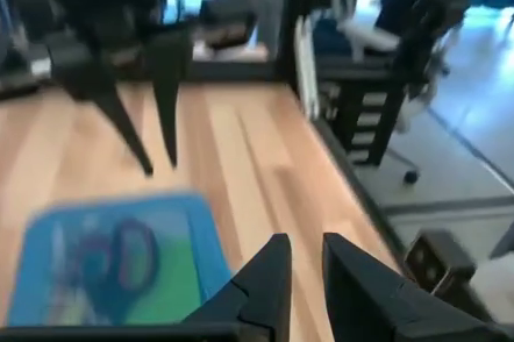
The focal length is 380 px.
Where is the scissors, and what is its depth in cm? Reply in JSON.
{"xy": [113, 290], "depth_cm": 29.7}
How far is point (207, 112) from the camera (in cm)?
54.5
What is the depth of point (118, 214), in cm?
36.3
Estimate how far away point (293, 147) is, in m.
0.50
